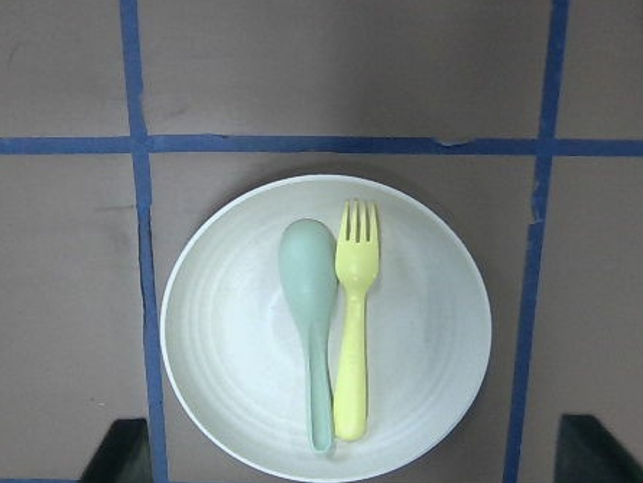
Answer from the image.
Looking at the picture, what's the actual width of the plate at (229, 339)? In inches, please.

approx. 7.7 in

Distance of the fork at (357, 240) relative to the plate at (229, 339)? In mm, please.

approx. 104 mm

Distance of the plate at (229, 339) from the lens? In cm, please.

approx. 42.6 cm

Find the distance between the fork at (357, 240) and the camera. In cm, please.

approx. 39.6 cm

